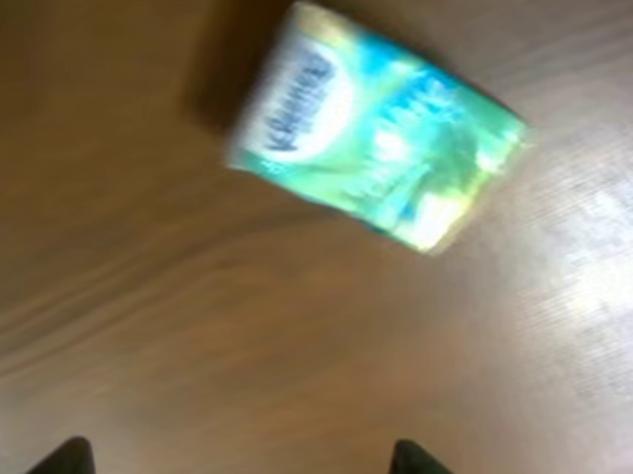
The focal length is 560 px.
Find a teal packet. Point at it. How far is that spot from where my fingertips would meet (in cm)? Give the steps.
Where the fingertips would meet: pixel (236, 468), depth ≈ 9.5 cm
Teal packet: pixel (366, 130), depth ≈ 16.3 cm
Ahead = object depth - fingertip depth = 16.3 - 9.5 = 6.8 cm
Right of the fingertips ≈ 3.8 cm
Down from the fingertips ≈ -7.4 cm
Straight-line distance = √(ahead² + right² + down²) = √(6.8² + 3.8² + (-7.4)²) = 10.7 cm
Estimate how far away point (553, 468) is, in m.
0.265
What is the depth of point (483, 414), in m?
0.250
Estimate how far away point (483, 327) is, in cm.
22.8
